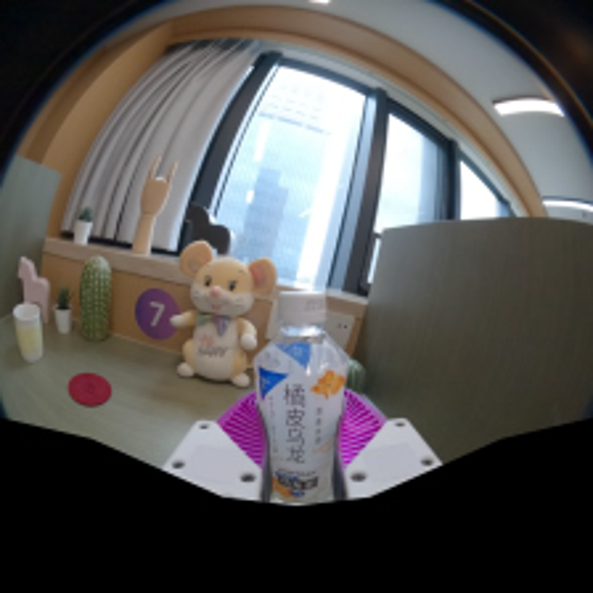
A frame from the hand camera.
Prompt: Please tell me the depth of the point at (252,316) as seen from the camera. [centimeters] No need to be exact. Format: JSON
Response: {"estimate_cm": 50}

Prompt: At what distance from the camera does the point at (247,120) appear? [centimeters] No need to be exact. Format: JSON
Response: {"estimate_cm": 92}

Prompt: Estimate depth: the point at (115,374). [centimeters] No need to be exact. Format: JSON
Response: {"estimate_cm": 30}

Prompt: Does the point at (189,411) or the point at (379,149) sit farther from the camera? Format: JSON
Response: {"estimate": "point at (379,149)"}

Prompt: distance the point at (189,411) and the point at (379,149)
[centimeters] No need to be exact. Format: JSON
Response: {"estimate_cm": 142}

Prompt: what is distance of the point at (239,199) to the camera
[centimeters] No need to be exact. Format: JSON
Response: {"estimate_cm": 104}

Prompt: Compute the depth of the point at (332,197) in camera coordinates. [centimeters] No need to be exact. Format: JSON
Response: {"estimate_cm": 119}

